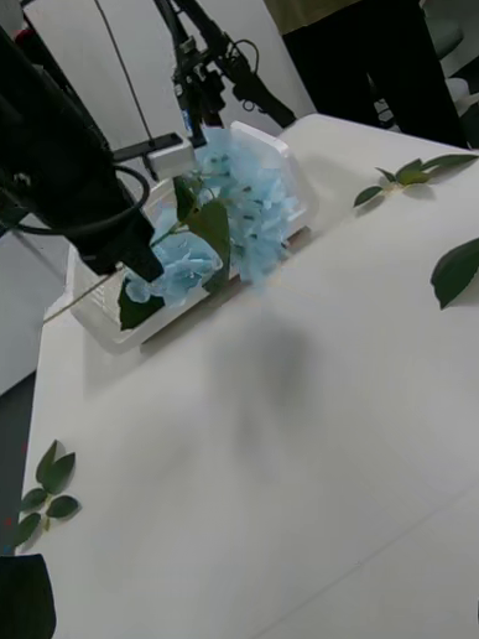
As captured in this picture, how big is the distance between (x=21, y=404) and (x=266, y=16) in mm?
2226

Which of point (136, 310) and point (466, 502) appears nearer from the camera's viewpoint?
point (466, 502)

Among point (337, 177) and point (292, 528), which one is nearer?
point (292, 528)

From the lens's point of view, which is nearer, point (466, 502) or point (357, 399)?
point (466, 502)

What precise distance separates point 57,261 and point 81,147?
211.7 cm

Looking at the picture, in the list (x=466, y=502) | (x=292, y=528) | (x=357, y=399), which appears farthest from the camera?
(x=357, y=399)

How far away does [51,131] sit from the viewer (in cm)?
35.4

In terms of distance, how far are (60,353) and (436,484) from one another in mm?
698

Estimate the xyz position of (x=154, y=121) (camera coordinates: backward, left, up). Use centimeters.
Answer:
(-217.1, 37.6, 87.3)

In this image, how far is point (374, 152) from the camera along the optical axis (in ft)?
2.458

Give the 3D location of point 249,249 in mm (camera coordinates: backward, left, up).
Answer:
(-449, -9, 64)

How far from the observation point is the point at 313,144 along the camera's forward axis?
2.980 feet

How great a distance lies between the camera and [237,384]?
540mm

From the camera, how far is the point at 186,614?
1.232ft

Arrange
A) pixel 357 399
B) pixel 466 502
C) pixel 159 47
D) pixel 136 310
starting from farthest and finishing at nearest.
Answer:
pixel 159 47, pixel 136 310, pixel 357 399, pixel 466 502

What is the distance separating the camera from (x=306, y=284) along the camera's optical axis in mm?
602

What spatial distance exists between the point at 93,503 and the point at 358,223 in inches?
18.35

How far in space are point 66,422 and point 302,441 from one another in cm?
39.4

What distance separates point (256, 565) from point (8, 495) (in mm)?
2070

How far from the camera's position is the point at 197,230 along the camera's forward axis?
44.5 cm

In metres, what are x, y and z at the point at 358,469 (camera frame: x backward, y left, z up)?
(-0.382, -0.095, -0.120)

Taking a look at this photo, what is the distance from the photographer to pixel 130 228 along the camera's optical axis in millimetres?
409

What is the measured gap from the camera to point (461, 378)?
389 millimetres
